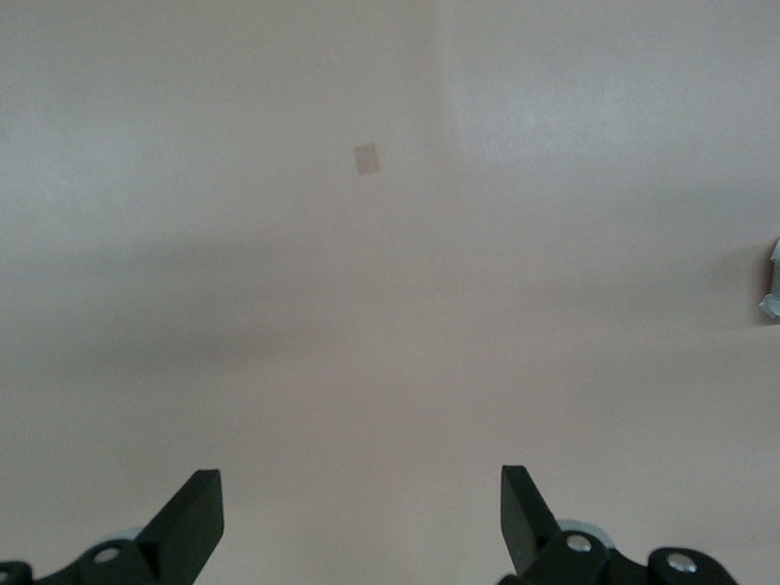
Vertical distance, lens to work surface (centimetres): 53
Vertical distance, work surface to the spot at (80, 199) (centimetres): 0
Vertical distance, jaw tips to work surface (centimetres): 39
